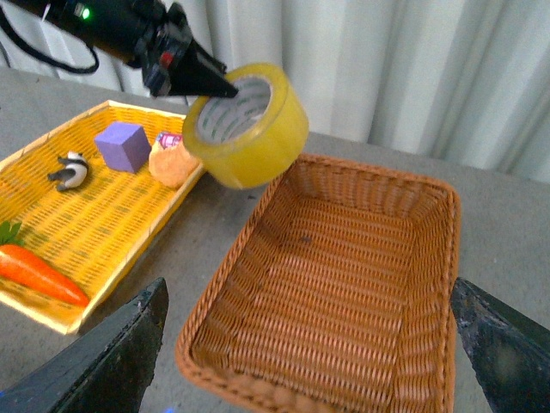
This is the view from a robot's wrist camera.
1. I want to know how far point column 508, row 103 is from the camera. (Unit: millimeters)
517
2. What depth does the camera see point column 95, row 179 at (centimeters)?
59.0
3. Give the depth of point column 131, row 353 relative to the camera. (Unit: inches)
3.0
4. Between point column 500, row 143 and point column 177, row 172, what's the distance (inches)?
20.9
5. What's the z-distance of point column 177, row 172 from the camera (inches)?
20.9
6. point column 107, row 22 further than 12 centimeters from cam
yes
